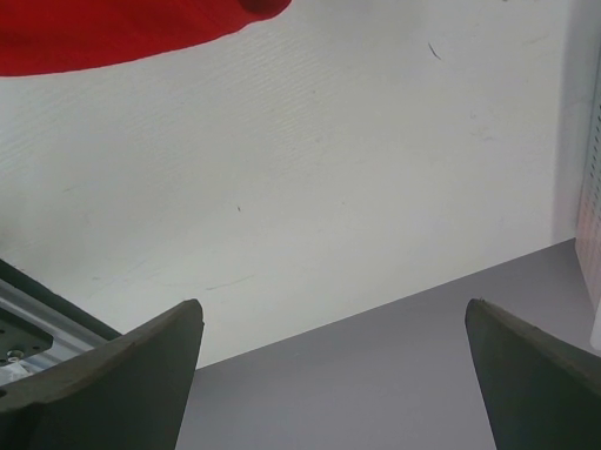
Let me check the distance from the spot at pixel 566,388 to the red cloth near 73,7. [inches] Answer in a sentence.
=> The direct distance between the spot at pixel 566,388 and the red cloth near 73,7 works out to 9.9 inches.
In three-dimensional space, how far apart are the spot at pixel 248,69 and the spot at pixel 332,365 in inches? Answer in a sentence.
=> The direct distance between the spot at pixel 248,69 and the spot at pixel 332,365 works out to 14.9 inches.
Which is the closer of the two, the spot at pixel 332,365 or the red cloth near 73,7? Answer in a sentence.
=> Weighing the spot at pixel 332,365 against the red cloth near 73,7 for camera distance, the nearer is the red cloth near 73,7.
Is the spot at pixel 566,388 nearer to the camera than the spot at pixel 238,301, or the other way round? Answer in a sentence.
=> Of the spot at pixel 238,301 and the spot at pixel 566,388, the one in front from the camera's view is the spot at pixel 566,388.
What is the distance between the camera and the spot at pixel 400,384 in inches? Answer in a sentence.
=> The photo places the spot at pixel 400,384 at a depth of 20.0 inches.
Estimate the distance that separates the spot at pixel 420,283 and the spot at pixel 238,301. [inches] Answer in a sentence.
=> Going straight from the spot at pixel 420,283 to the spot at pixel 238,301 covers 7.7 inches.
What's the distance to the spot at pixel 248,69 from the camera position in inches? Answer in a sentence.
=> The z-distance from the camera to the spot at pixel 248,69 is 10.7 inches.
